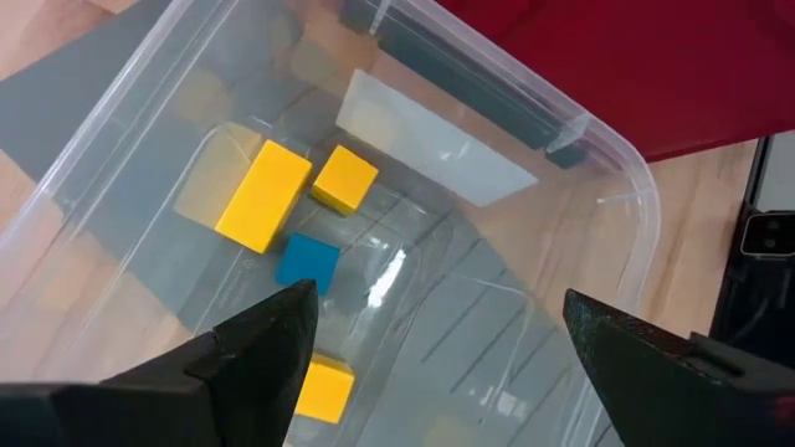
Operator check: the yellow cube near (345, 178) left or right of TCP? left
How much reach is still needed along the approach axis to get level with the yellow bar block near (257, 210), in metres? approximately 0.124 m
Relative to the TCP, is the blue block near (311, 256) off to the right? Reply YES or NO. NO
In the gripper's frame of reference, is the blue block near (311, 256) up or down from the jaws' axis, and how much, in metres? down 0.049 m
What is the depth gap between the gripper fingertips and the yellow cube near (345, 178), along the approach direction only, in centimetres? approximately 14.7 cm
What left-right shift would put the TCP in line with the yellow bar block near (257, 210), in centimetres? left 9.3 cm
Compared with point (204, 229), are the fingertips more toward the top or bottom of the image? bottom
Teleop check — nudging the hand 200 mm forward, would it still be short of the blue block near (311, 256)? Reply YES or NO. NO
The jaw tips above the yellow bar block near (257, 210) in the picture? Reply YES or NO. NO
